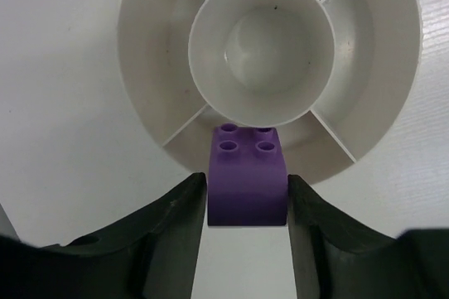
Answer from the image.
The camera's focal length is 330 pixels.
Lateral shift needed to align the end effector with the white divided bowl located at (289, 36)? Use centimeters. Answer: right by 3cm
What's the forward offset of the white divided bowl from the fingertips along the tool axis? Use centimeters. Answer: 11cm
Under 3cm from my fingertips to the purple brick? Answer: yes
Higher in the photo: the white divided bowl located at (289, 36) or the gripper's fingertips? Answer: the white divided bowl located at (289, 36)
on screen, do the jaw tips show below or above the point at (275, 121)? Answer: below
